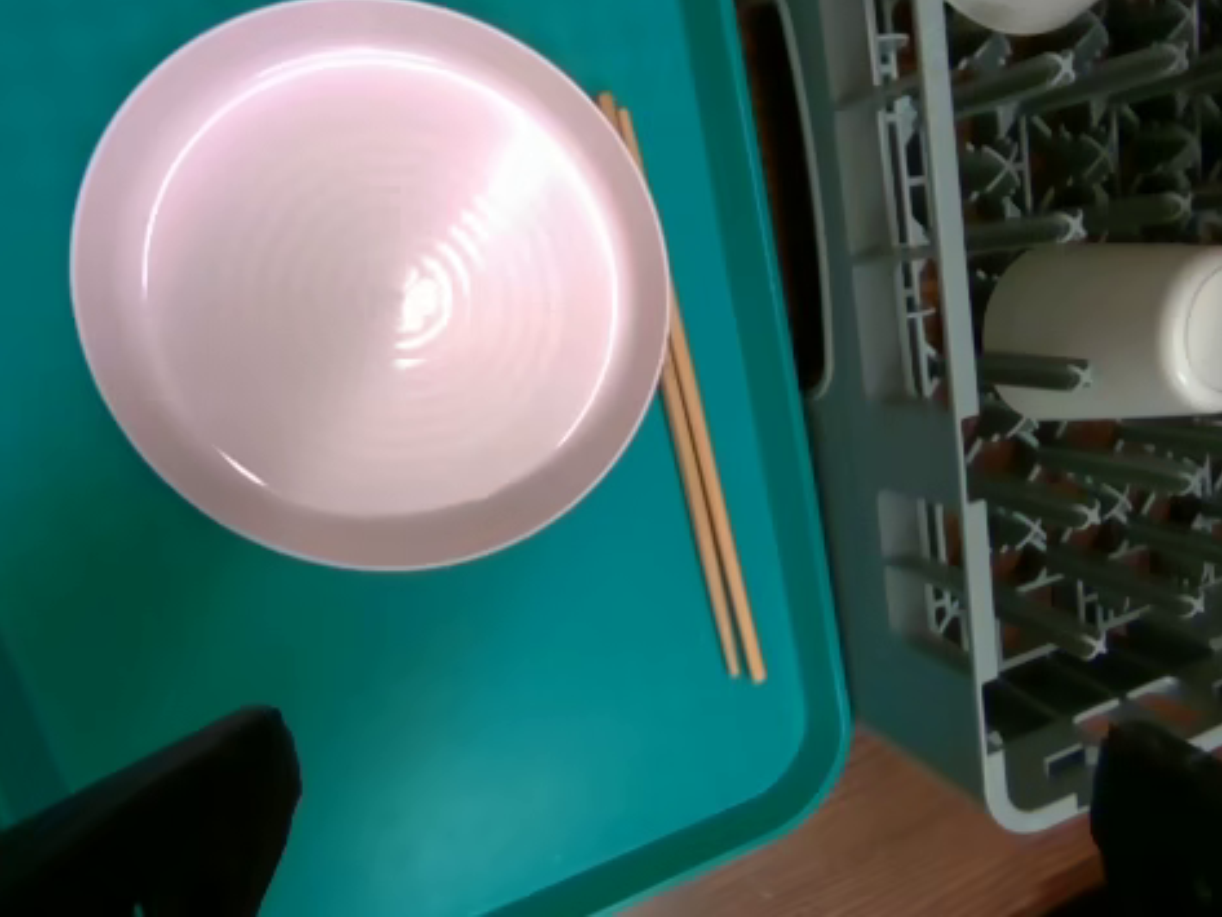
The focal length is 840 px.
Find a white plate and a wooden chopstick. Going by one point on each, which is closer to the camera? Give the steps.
White plate: pixel (370, 282), depth ≈ 28.8 cm
Wooden chopstick: pixel (685, 412), depth ≈ 33.7 cm
Depths: 28.8 < 33.7
Closer to the camera: white plate
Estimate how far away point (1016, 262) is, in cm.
34.8
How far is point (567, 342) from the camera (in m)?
0.314
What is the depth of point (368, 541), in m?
0.292
